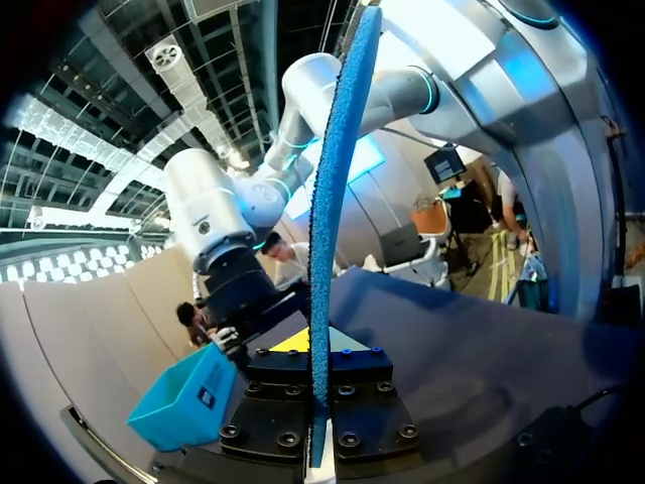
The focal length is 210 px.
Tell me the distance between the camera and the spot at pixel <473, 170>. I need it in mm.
1985

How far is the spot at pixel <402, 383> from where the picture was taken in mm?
273

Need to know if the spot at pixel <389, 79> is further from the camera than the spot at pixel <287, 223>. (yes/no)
no

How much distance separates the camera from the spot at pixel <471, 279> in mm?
1438

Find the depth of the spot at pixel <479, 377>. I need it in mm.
186

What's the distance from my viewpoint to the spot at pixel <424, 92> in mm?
321

